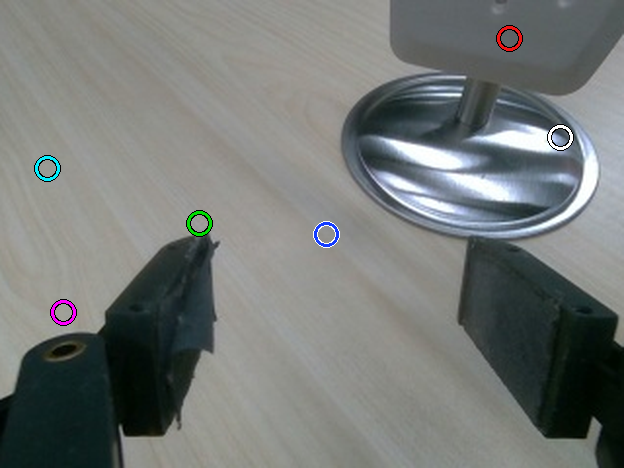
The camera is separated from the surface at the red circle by 134 mm.
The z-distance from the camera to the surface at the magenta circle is 198 mm.
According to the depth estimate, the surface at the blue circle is 222 mm from the camera.
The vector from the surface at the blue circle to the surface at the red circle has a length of 120 mm.
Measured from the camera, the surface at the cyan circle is 256 mm away.
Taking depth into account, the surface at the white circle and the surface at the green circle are 216 mm apart.
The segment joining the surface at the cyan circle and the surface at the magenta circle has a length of 107 mm.
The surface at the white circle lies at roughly 254 mm from the camera.
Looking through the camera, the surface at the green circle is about 228 mm away.
